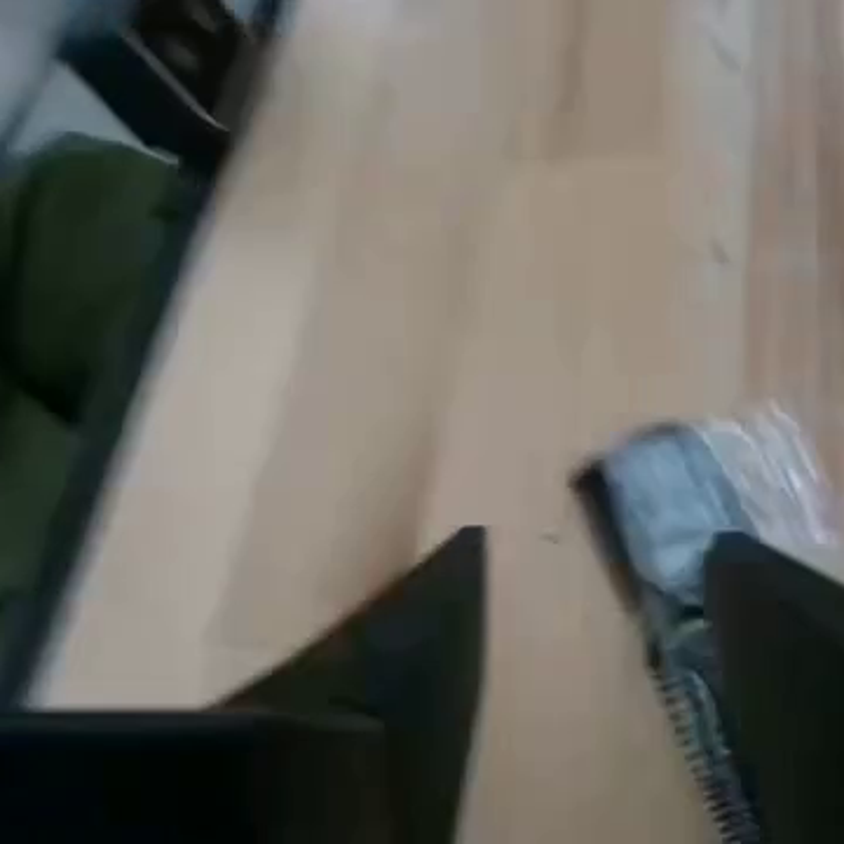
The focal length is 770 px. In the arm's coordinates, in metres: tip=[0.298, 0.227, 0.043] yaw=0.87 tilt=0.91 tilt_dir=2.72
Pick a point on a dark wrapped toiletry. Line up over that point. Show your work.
Dark wrapped toiletry: pixel (676, 545)
Going straight down, the gripper lands at: (640, 618)
Gap right in the picture ~ 0.008 m
Gap up in the picture ~ 0.012 m
Picture right, in the arm's axes = (cos(yaw), sin(yaw)) = (cos(0.87), sin(0.87)) = (0.645, 0.764)
Picture up, in the arm's axes = (-sin(yaw), cos(yaw)) = (-0.764, 0.645)
Move = gap right * picture right + gap up * picture up = 0.008 * (0.645, 0.764) + 0.012 * (-0.764, 0.645) = (-0.004, 0.014) m
Target = tip + move = (0.298, 0.227) + (-0.004, 0.014) = (0.294, 0.241) m
Distance to move = sqrt((-0.004)**2 + 0.014**2) = 0.015 m
Already lined up (within 0.02 m)? 0.015 < 0.02, so yes
